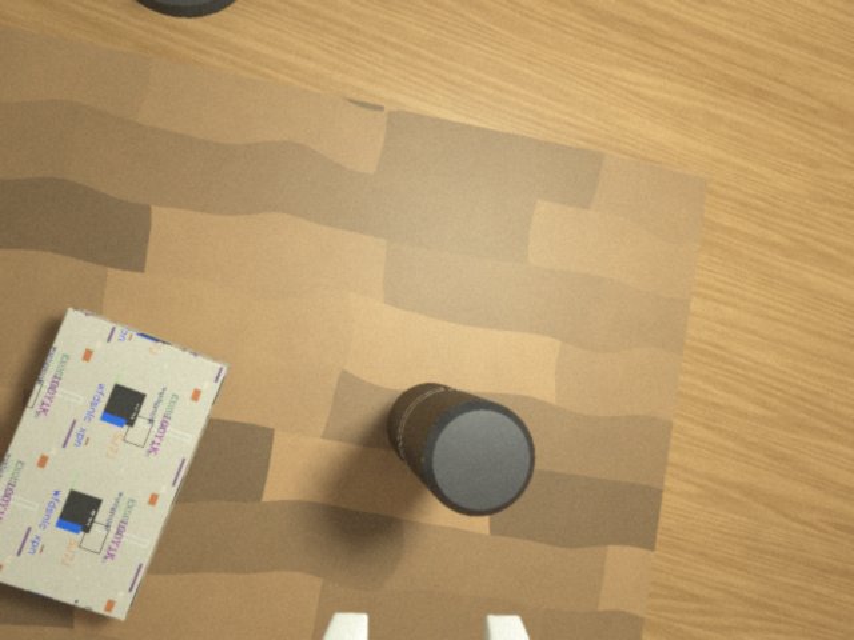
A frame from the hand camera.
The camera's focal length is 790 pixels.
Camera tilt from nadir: 10°
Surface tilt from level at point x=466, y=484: 0°
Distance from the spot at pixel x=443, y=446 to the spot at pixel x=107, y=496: 19.3 cm
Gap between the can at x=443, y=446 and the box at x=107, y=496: 9.8 cm
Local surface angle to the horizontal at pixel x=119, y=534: 0°
